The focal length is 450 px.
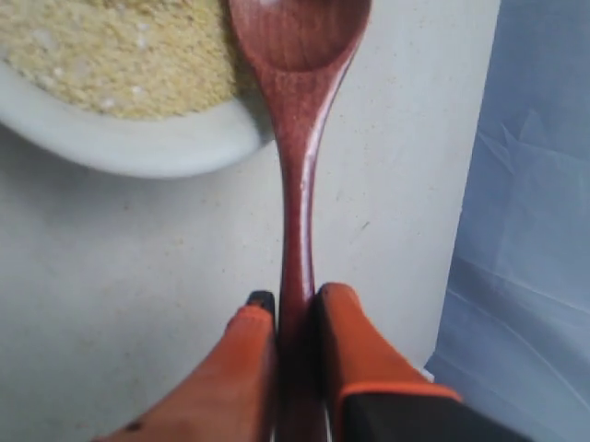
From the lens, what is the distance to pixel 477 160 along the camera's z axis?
1.971 ft

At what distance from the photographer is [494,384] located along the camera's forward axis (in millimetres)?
788

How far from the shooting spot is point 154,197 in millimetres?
183

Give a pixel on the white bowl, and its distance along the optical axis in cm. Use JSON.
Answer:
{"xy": [139, 148], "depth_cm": 10.9}

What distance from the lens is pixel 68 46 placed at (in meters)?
0.10

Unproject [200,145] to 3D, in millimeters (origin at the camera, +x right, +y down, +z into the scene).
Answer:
(-25, -16, 123)

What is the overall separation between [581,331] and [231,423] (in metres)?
0.69

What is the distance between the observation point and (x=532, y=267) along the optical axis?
2.035 feet

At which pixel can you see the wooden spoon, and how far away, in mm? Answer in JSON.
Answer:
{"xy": [300, 138], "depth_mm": 117}

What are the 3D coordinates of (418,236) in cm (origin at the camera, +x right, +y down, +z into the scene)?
(12.2, 3.3, 44.9)

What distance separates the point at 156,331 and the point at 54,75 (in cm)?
14.7

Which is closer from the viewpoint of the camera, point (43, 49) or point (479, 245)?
point (43, 49)

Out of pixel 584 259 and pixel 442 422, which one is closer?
pixel 442 422

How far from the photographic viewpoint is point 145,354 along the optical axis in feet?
0.70

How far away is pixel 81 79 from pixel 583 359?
2.419 feet

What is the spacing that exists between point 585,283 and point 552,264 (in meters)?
0.04

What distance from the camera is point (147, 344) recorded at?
212mm

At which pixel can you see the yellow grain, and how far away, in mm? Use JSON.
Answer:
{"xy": [121, 55], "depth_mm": 109}

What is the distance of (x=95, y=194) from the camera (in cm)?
16.3

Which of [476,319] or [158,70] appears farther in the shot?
[476,319]
